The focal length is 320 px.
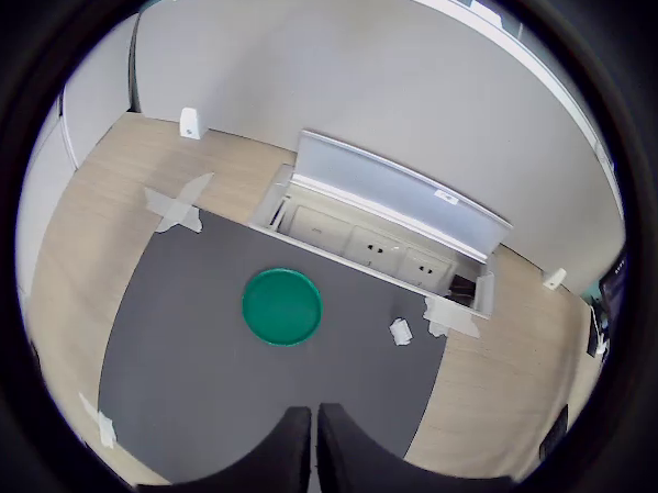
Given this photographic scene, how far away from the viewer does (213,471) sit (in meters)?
0.22

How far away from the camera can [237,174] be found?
403 millimetres

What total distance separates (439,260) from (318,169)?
246 millimetres

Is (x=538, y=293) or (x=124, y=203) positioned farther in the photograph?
(x=538, y=293)

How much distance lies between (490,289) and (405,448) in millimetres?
257

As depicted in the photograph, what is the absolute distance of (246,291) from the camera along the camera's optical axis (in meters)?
0.33

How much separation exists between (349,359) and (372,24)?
0.35m

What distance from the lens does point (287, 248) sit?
1.195 ft

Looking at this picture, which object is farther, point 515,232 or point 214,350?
point 515,232

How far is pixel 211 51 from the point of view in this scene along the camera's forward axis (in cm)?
27.1

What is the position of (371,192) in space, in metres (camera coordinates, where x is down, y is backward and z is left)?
(-0.070, -0.404, -0.056)

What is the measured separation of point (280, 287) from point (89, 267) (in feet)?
0.97

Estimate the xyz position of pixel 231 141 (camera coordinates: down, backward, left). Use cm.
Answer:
(-16.2, -43.0, 14.8)

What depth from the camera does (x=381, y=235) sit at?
484mm

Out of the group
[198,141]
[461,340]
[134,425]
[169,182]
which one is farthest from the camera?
[198,141]

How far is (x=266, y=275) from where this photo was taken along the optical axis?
1.116 feet

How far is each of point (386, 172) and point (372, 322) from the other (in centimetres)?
17.9

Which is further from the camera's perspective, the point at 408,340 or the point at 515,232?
the point at 515,232

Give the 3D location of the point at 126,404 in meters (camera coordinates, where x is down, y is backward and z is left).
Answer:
(0.196, -0.228, 0.250)

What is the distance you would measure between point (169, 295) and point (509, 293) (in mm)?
468

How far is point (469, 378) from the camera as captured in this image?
321 mm

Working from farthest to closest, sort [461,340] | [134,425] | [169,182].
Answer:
1. [169,182]
2. [461,340]
3. [134,425]

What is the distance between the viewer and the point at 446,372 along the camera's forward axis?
322 millimetres
